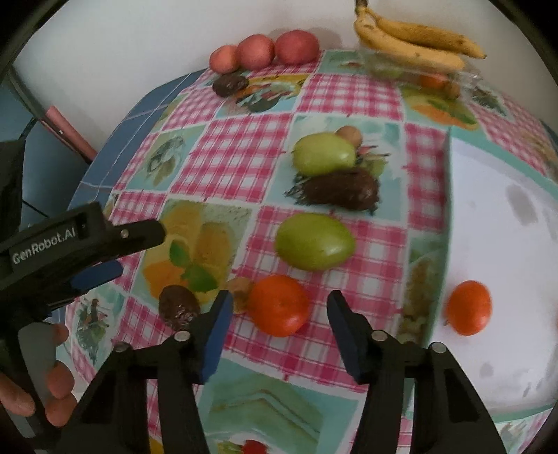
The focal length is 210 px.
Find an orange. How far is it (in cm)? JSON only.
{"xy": [279, 305], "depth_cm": 12.1}
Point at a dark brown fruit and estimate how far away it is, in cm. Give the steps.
Location: (344, 189)
Edge pixels: (339, 170), (340, 206)
Size in pixels = √((340 - 339)² + (206 - 170)²) = 36 px
Physical size ≈ 2.6 cm
Depth = focal length × physical size / size in pixels = 210 × 2.6 / 36 = 15.2 cm
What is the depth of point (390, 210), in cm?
15.2
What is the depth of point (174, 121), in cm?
29.9
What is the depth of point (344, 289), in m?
0.141
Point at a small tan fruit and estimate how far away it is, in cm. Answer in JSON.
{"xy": [240, 290], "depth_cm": 13.8}
